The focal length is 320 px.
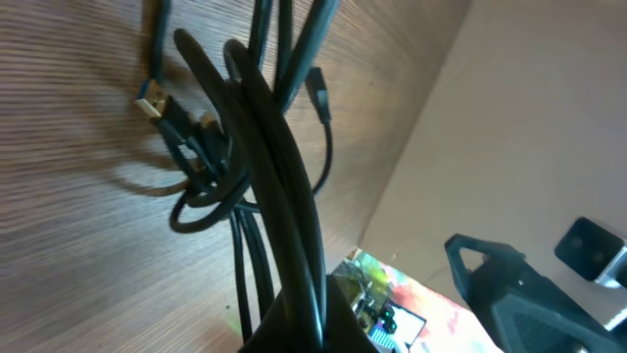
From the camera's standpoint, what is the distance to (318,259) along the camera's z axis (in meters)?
0.07

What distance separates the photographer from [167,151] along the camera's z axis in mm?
179

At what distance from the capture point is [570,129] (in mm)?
688

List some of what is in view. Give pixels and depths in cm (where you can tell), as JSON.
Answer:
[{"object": "USB plug", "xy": [148, 103], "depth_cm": 15.0}, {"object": "cables", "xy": [279, 186]}]

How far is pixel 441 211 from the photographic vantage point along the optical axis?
2.781ft

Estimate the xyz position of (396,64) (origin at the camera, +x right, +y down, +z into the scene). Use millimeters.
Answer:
(115, -159, 445)

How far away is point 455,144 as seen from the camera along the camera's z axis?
80.3 centimetres

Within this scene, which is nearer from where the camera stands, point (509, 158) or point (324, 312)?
point (324, 312)

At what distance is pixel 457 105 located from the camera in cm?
78.5

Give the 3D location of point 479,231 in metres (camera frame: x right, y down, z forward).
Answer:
(0.424, 0.140, 0.812)

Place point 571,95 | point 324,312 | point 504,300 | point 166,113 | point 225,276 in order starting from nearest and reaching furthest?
point 324,312 → point 166,113 → point 504,300 → point 225,276 → point 571,95

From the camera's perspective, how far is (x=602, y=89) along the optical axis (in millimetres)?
654

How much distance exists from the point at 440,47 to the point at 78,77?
0.64 m

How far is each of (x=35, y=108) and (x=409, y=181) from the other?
0.84 metres

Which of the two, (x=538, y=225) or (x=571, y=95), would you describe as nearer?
(x=571, y=95)

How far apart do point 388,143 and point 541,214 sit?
0.43 m

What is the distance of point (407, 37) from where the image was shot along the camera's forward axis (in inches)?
16.95

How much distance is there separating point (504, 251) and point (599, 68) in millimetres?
638
